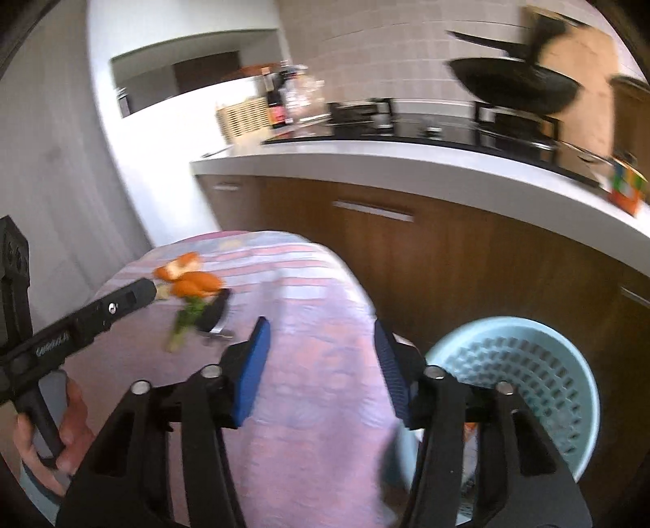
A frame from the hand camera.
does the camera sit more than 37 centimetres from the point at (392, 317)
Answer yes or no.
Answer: Yes
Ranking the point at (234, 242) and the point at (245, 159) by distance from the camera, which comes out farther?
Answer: point at (245, 159)
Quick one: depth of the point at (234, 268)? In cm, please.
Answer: 36
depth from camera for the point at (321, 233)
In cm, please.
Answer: 53
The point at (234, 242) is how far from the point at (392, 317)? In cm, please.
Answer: 37
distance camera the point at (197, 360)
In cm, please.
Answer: 25
